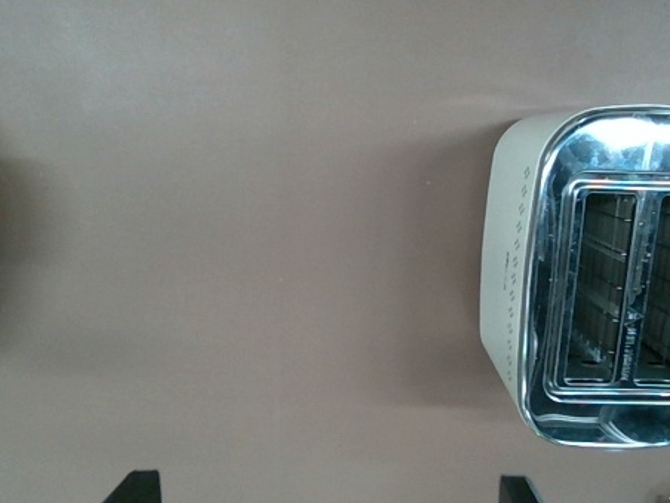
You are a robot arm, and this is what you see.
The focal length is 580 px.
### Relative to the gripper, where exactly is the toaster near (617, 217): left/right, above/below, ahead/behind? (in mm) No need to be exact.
Right by 184 millimetres, then up by 75 millimetres, then forward by 245 millimetres

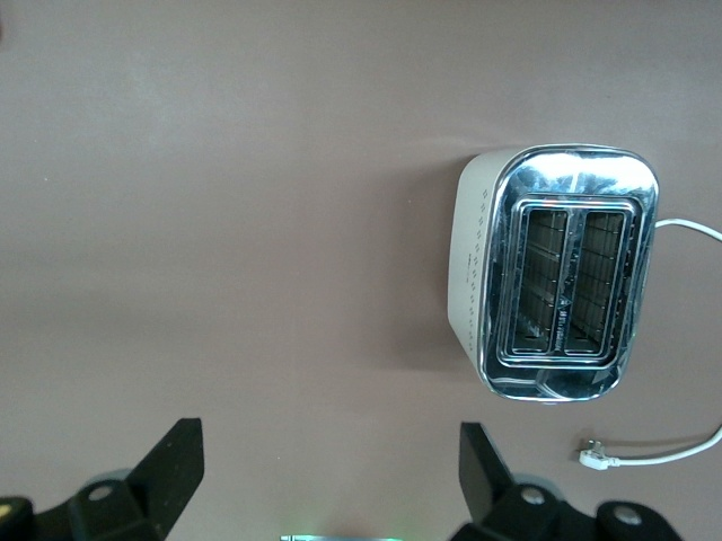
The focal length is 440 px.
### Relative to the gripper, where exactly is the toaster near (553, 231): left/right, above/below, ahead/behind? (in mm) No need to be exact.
Right by 190 millimetres, then up by 69 millimetres, then forward by 251 millimetres

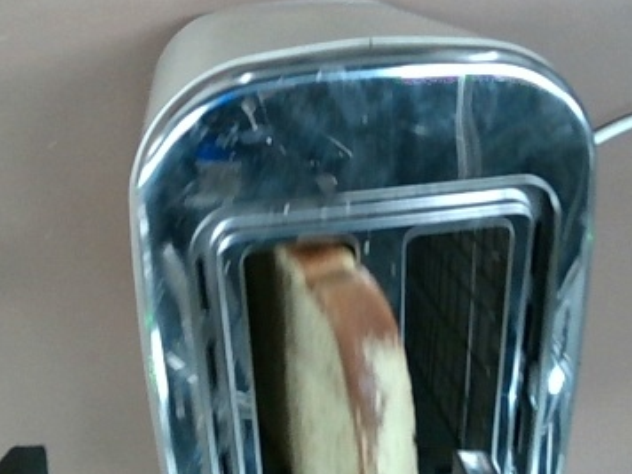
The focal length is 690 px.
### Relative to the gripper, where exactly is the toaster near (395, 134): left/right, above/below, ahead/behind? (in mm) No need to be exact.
Right by 39 millimetres, then up by 79 millimetres, then forward by 50 millimetres

